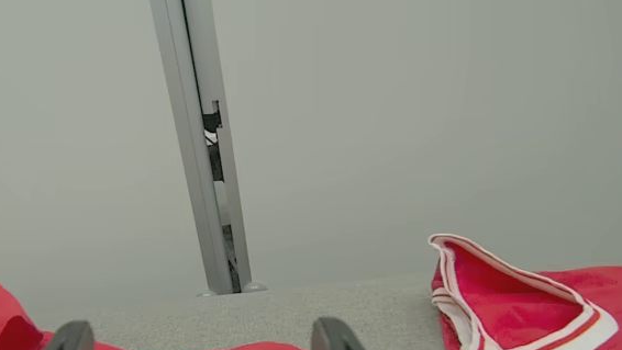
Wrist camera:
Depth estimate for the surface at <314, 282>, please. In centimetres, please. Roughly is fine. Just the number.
73
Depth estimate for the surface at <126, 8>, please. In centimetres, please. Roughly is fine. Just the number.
62
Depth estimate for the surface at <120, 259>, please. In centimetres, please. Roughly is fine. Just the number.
70
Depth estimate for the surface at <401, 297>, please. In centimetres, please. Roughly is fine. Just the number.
41
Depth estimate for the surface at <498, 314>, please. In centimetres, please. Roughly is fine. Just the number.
34
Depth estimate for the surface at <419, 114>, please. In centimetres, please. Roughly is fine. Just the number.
68
